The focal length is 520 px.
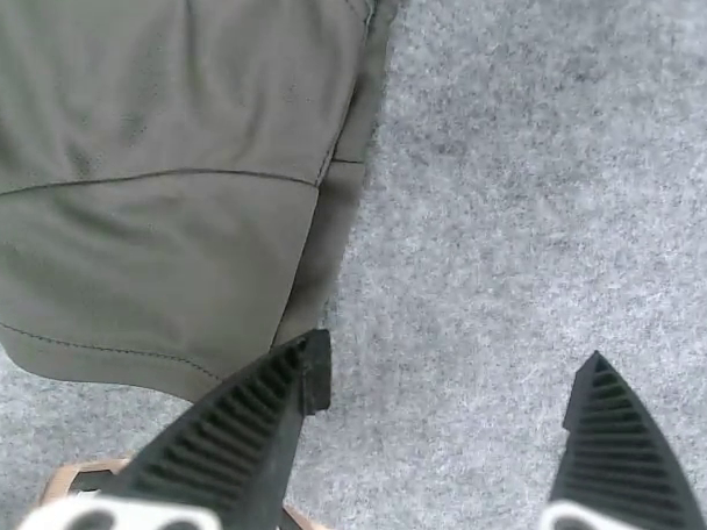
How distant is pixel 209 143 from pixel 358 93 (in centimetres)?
5.6

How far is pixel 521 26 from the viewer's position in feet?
0.595

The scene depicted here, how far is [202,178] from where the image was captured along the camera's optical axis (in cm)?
19.1

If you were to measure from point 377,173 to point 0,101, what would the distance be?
5.20 inches

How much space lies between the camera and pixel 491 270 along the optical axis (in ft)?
0.678

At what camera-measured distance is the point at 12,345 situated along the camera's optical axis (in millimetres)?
206

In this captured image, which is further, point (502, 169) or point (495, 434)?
point (495, 434)

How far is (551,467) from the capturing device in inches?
9.16

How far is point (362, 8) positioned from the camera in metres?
0.177

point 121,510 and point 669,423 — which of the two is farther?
point 669,423

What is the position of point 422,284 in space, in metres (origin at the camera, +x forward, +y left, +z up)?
(0.206, -0.027, -0.008)

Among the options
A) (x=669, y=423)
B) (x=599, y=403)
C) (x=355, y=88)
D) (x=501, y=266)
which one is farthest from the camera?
(x=669, y=423)

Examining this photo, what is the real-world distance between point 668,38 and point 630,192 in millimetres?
55

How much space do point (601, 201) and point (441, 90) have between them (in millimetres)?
76

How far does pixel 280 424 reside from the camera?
3.96 inches

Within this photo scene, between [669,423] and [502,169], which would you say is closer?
[502,169]

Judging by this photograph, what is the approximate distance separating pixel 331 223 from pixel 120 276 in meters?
0.082

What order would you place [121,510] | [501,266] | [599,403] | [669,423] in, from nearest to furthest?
[121,510], [599,403], [501,266], [669,423]

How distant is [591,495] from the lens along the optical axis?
0.265 feet

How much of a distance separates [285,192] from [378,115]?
0.144 feet

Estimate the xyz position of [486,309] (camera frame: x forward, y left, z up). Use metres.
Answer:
(0.211, -0.054, -0.018)

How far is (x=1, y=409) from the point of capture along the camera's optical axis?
8.42 inches

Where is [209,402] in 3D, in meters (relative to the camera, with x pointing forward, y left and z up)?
(0.100, 0.027, -0.026)
